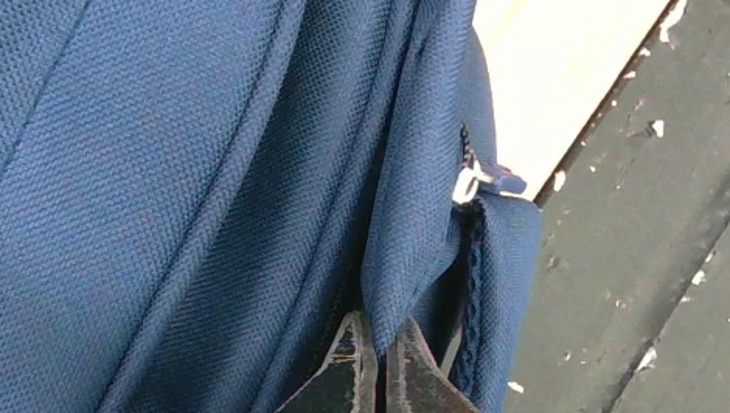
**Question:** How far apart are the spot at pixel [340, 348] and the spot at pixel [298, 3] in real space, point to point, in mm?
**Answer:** 60 millimetres

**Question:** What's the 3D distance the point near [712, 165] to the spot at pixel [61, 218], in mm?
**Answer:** 219 millimetres

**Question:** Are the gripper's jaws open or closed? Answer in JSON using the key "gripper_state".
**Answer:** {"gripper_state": "closed"}

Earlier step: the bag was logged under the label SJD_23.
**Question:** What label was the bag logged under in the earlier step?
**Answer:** SJD_23

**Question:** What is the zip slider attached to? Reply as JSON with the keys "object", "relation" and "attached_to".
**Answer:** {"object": "zip slider", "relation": "on", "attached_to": "blue fabric item"}

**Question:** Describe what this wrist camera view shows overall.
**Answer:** Blue woven fabric with folds and seams fills most of the view, and a zip with a metal slider runs along its right side. The tips of a gripper are at the bottom, against a fold of the fabric. On the right are a pale flat surface and a dark grey surface with scattered light flecks.

